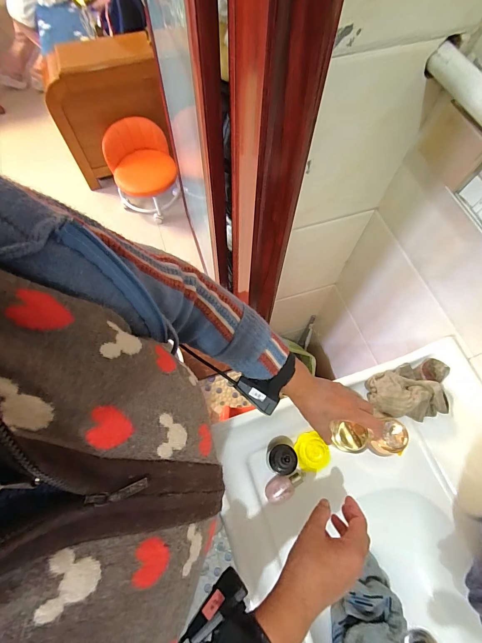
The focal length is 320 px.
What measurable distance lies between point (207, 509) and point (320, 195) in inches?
20.33

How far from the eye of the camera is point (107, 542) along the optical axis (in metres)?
0.167

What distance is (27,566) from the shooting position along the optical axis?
13.6cm

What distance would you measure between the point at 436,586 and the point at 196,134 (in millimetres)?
1597

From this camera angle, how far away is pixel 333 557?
1.148 ft

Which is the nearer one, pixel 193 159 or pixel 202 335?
pixel 202 335

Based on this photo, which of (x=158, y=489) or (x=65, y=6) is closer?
(x=158, y=489)

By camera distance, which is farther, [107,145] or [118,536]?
[107,145]

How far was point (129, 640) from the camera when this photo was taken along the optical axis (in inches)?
6.67

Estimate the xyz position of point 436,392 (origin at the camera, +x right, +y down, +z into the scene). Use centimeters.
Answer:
(34.4, 12.4, 55.6)

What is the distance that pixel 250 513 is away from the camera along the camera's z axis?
1.687ft

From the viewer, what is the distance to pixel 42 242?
0.173m

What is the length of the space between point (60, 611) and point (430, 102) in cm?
66.7

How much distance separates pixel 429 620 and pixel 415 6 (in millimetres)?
923

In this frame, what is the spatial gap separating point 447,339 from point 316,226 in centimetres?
32.3

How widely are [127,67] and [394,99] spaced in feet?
4.748

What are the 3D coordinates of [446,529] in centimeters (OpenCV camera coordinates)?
(34.6, 34.9, 53.3)

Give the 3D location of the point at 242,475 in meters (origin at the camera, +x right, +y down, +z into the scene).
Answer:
(0.002, 0.260, 0.534)

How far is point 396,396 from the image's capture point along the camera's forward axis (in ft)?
1.741

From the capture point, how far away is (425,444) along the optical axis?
1.832 ft

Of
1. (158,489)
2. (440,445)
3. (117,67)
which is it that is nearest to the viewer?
(158,489)

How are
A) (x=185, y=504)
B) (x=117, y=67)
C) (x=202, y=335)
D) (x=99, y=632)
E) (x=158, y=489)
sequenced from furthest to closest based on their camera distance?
(x=117, y=67) → (x=202, y=335) → (x=185, y=504) → (x=158, y=489) → (x=99, y=632)

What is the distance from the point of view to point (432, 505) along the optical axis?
53.3 centimetres
